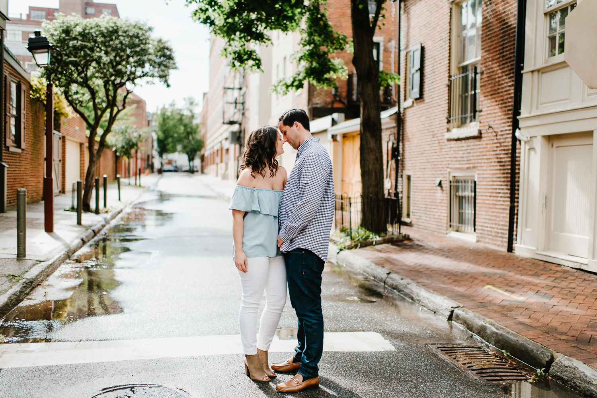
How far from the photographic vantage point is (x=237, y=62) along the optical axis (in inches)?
482

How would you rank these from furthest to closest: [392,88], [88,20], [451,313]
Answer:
[392,88]
[88,20]
[451,313]

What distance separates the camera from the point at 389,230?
11031 mm

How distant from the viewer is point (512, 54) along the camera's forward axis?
887cm

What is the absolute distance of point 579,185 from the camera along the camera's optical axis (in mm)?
7598

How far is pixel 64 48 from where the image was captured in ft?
44.4

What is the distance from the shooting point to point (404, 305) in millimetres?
5875

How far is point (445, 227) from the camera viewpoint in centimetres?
1135

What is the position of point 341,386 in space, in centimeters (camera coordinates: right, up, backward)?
(30, -131, -339)

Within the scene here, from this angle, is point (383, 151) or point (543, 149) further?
point (383, 151)

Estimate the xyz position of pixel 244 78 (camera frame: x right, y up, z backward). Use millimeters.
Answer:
(-4211, 9486, -38156)

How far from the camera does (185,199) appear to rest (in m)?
22.9

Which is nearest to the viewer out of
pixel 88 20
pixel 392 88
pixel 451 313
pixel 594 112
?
pixel 451 313

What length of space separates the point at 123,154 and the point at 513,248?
27.9 meters

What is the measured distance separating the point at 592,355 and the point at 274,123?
27113 millimetres

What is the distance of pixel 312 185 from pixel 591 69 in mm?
1852

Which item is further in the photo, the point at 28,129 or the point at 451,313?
the point at 28,129

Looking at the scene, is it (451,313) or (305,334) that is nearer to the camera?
(305,334)

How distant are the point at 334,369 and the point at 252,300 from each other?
88cm

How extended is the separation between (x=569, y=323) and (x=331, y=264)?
4.45m

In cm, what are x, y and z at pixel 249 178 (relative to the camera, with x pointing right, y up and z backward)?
(-34, 14, -339)

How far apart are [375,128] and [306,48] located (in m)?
5.03

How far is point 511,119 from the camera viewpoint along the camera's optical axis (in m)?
8.91
